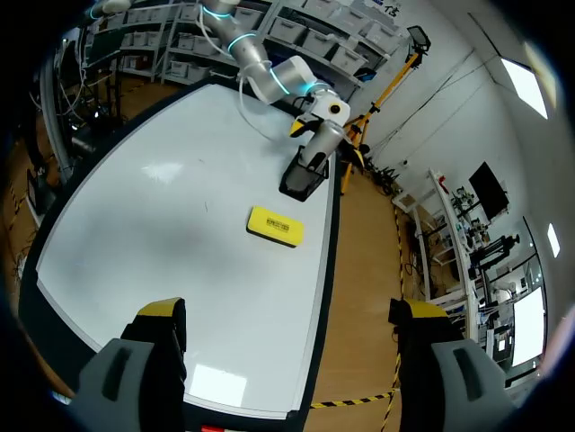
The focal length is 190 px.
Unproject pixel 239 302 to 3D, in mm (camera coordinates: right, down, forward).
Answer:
(-87, 135, 282)

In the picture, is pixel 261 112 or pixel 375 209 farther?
pixel 375 209

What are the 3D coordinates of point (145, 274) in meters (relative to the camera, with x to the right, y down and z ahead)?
(-0.237, 0.088, 0.228)

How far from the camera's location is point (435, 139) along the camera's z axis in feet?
6.442

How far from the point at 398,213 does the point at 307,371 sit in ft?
8.294

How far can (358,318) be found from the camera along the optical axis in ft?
4.150

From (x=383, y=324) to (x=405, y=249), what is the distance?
1033 mm

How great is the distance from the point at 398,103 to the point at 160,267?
2.667 metres

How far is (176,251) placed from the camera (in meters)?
0.274

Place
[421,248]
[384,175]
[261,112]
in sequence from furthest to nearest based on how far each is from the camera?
[384,175], [421,248], [261,112]

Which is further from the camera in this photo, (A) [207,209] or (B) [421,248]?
(B) [421,248]

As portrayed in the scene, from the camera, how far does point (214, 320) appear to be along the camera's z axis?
0.249m

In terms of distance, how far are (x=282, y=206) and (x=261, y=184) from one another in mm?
72

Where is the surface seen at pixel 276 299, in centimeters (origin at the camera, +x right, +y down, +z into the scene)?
(-2.8, 13.9, 31.3)

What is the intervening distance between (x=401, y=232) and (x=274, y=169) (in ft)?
7.172

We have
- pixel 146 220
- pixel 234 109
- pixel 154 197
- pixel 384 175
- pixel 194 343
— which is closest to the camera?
pixel 194 343

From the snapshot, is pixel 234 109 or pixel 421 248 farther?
pixel 421 248

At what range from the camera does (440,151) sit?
206.7cm

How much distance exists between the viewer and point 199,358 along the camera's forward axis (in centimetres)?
20.5

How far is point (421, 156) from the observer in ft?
7.373

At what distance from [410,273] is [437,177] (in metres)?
1.191

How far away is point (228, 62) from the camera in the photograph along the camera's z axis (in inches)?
53.67

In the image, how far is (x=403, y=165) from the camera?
8.044 feet
